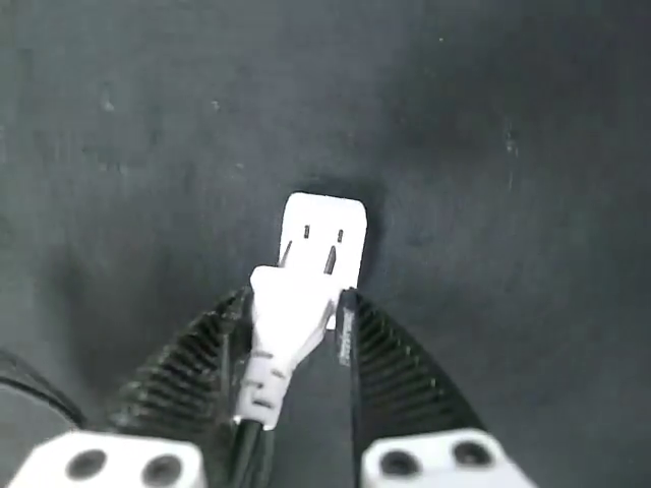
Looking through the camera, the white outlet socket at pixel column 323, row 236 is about 15.9 cm away.
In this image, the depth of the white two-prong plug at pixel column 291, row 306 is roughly 12.7 cm.
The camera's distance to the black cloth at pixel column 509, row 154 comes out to 16.6 cm.
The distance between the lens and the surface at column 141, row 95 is 16.6 cm.
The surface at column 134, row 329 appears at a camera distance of 21.1 cm.
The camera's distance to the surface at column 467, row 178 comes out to 17.1 cm.
